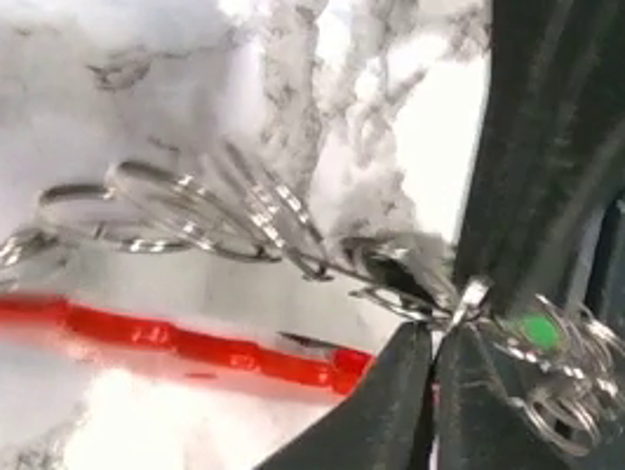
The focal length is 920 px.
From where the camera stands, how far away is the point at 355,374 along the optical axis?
24.3 cm

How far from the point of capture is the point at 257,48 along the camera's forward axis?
0.764ft

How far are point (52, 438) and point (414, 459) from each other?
5.50 inches

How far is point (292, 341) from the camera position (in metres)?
0.236

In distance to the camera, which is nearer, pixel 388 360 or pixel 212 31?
pixel 388 360

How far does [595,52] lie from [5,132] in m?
0.142

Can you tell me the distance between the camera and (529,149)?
0.121 metres

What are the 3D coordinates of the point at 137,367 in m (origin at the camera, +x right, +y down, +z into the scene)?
(-0.038, 0.030, 0.217)

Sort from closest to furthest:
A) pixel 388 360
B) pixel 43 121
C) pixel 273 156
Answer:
1. pixel 388 360
2. pixel 43 121
3. pixel 273 156

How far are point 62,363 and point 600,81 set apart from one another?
14.6 centimetres

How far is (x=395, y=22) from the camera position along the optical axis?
0.250m

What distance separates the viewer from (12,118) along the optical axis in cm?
21.0

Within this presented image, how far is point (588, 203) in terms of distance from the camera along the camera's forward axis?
0.422ft

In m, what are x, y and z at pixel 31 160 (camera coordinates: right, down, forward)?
(-0.059, -0.016, 0.212)

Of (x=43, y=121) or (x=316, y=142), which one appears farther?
(x=316, y=142)

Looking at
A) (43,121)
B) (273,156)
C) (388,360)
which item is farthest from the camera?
(273,156)

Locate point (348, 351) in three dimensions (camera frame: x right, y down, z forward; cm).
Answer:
(1.0, 3.0, 24.1)

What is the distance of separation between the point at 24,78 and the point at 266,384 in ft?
0.296

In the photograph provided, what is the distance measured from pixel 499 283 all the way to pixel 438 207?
0.391 feet

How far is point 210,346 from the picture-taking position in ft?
0.749

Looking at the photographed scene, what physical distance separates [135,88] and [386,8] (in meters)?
0.072

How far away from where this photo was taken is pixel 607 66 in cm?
10.7
